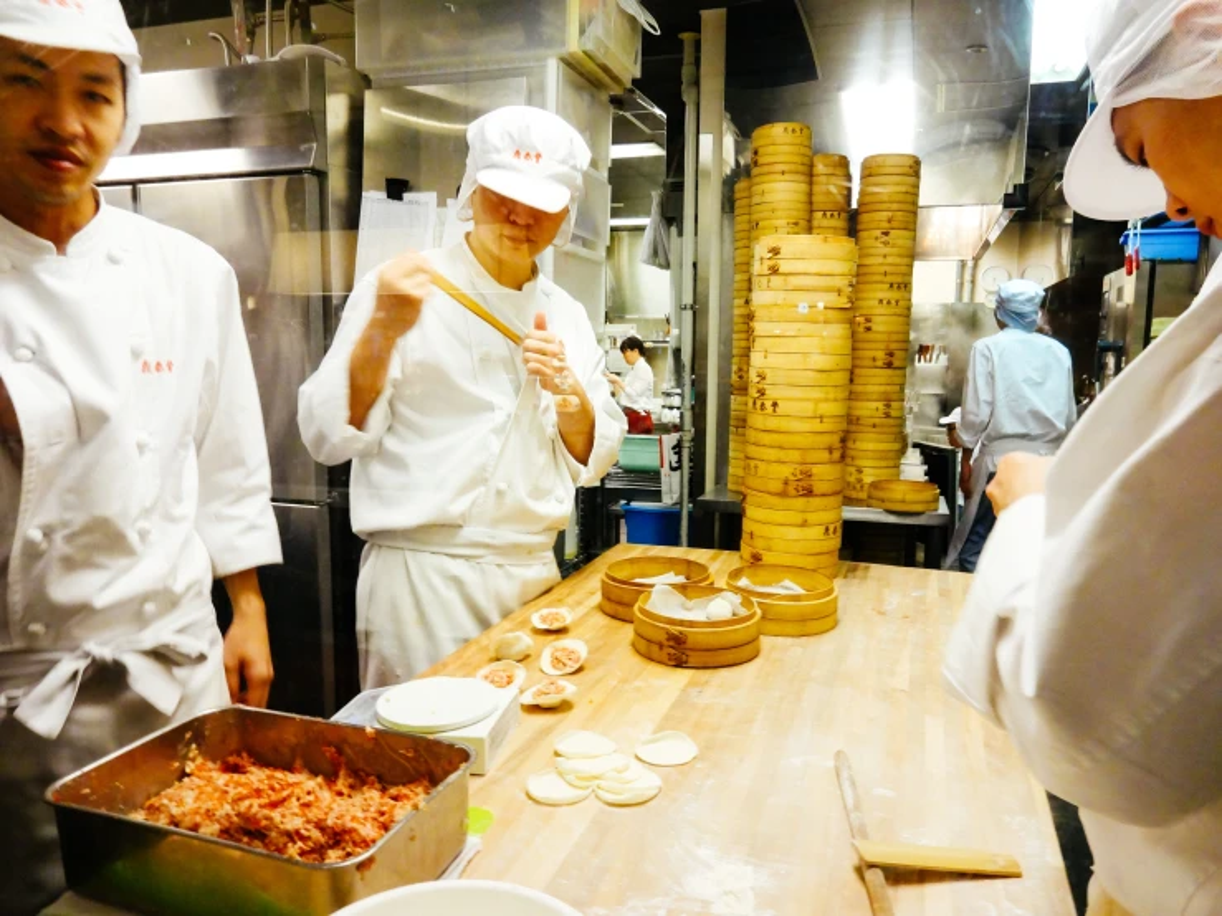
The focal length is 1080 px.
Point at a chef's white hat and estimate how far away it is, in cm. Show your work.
Location: (526, 162)
Edges: (467, 139), (581, 182)
Apparent size = √((581 - 467)² + (182 - 139)²) = 122 px
Real size ≈ 22.0 cm
Depth = focal length · real size / apparent size = 1080 · 22.0 / 122 = 194.8 cm
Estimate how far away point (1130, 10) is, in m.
1.148
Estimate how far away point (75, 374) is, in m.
1.191
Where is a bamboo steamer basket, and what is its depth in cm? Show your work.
Location: (695, 655)
Edges: (632, 647), (756, 657)
Apparent size = √((756 - 632)² + (657 - 647)²) = 124 px
Real size ≈ 22.5 cm
Depth = focal length · real size / apparent size = 1080 · 22.5 / 124 = 196.0 cm
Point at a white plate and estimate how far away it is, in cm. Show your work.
Location: (437, 705)
Edges: (377, 711), (498, 698)
Apparent size = √((498 - 377)² + (711 - 698)²) = 122 px
Real size ≈ 17.7 cm
Depth = focal length · real size / apparent size = 1080 · 17.7 / 122 = 156.7 cm
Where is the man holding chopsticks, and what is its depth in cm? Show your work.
Location: (467, 404)
Edges: (407, 677), (526, 111)
Apparent size = √((526 - 407)² + (677 - 111)²) = 578 px
Real size ≈ 108.3 cm
Depth = focal length · real size / apparent size = 1080 · 108.3 / 578 = 202.4 cm
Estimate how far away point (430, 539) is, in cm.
208.2
